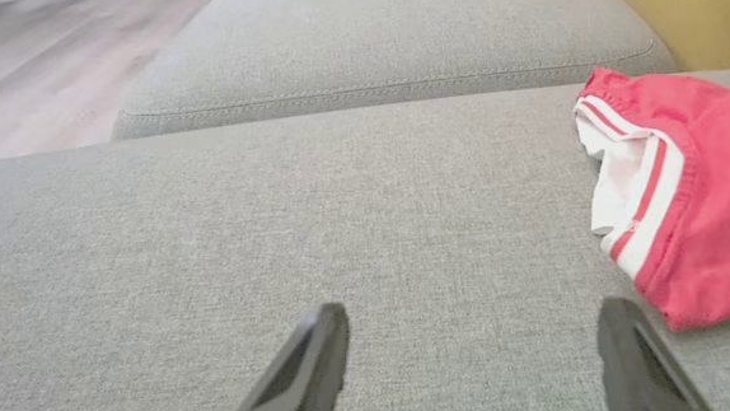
Input: For this photo, is the spot at [528, 396] or the spot at [34, 316] closer to the camera?
Output: spot at [528, 396]
Input: For this photo, is the spot at [407, 107] or the spot at [478, 397] closer to the camera?
Output: spot at [478, 397]
Input: For this photo, is the spot at [536, 256] or the spot at [190, 183] closer to the camera?
Output: spot at [536, 256]
Input: How far does the spot at [232, 62] sit from the spot at [478, 397] (centimetres)?
Output: 52.2
Input: I want to know how far the spot at [232, 62] is from the camera. I need it in centimetres.
Output: 64.2
